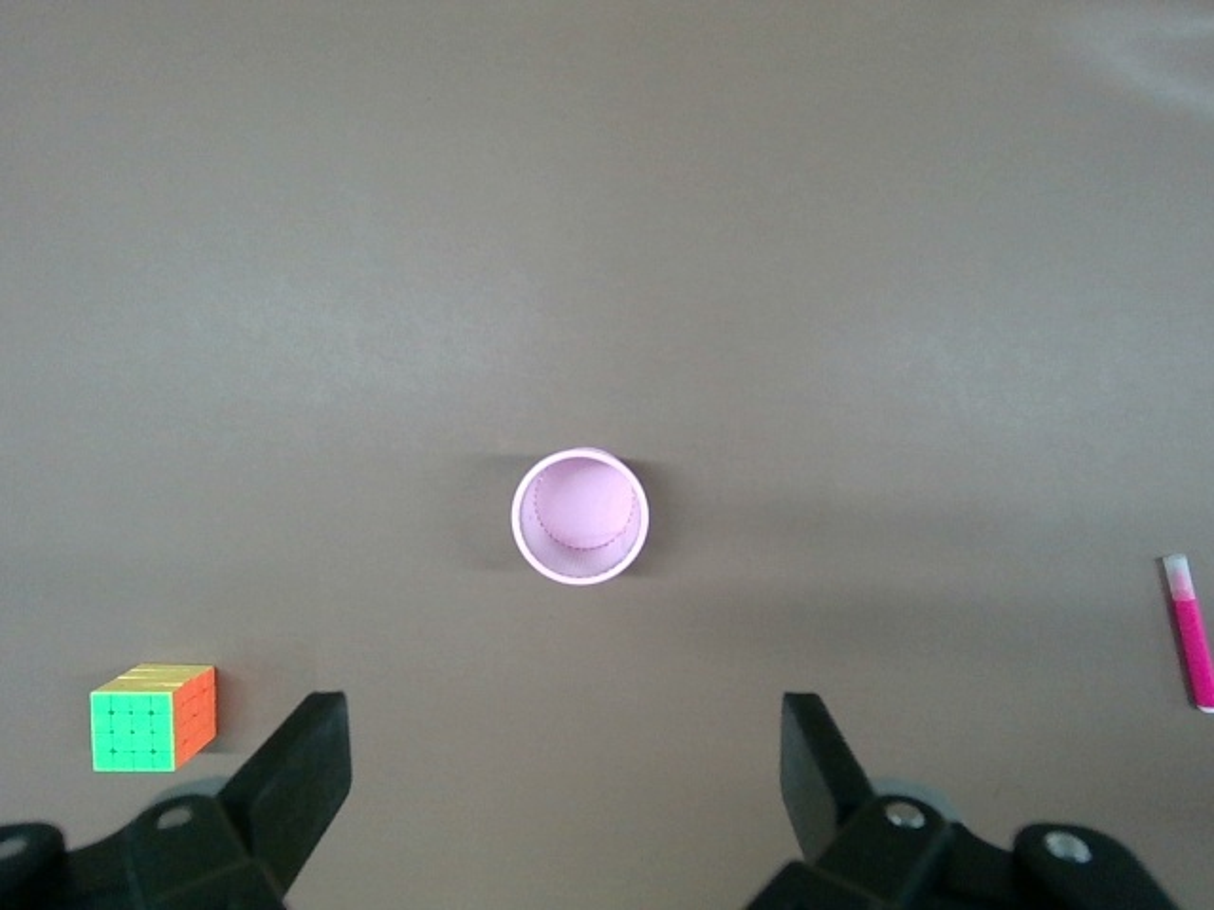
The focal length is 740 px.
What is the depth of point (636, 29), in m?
0.55
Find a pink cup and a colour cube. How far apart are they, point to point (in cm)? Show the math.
Pink cup: at (579, 512), depth ≈ 57.8 cm
Colour cube: at (154, 715), depth ≈ 52.8 cm
Offset in the image plane ≈ 33.8 cm
Depth offset = 57.8 - 52.8 = 5.0 cm
Total distance = √(offset in the image plane² + depth offset²) = √(33.8² + 5.0²) = 34.2 cm
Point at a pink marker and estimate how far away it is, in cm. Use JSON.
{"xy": [1186, 605], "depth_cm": 58.8}
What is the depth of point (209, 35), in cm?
55.1
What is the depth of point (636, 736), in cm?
59.5
